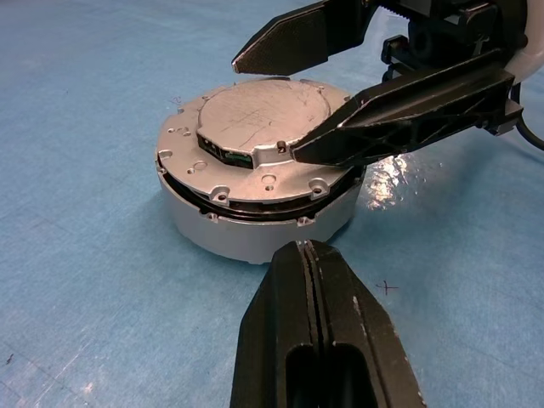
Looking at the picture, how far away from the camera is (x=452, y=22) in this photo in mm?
114

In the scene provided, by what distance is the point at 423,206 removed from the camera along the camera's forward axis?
180 mm

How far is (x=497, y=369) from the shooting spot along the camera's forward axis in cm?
12.7

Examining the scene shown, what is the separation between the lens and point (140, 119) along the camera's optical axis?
8.47 inches

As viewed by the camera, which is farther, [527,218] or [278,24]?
[527,218]

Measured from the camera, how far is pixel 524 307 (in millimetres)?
146

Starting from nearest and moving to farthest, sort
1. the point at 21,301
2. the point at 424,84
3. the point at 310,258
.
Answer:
the point at 310,258
the point at 424,84
the point at 21,301

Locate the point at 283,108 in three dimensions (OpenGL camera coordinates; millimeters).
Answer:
(5, 43, -140)

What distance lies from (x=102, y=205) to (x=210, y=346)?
0.091 m

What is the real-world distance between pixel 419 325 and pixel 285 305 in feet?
0.307

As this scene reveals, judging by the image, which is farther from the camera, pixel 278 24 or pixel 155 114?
pixel 155 114

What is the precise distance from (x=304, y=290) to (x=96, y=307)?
3.89 inches

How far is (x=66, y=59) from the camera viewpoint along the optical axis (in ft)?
0.875

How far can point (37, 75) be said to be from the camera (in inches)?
9.73

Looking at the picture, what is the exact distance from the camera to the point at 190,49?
29.3cm

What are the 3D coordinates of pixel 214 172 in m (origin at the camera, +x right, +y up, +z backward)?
(-0.022, 0.015, -0.126)

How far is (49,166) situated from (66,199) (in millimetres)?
31

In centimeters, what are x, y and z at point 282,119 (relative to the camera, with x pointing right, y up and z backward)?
(0.4, 3.7, -13.4)

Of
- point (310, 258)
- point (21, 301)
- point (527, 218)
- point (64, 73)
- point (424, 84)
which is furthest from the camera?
point (64, 73)

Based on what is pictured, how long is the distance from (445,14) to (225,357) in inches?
5.77

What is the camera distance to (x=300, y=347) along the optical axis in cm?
6.1

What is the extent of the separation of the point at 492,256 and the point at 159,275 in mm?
158

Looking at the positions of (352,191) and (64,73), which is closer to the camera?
(352,191)
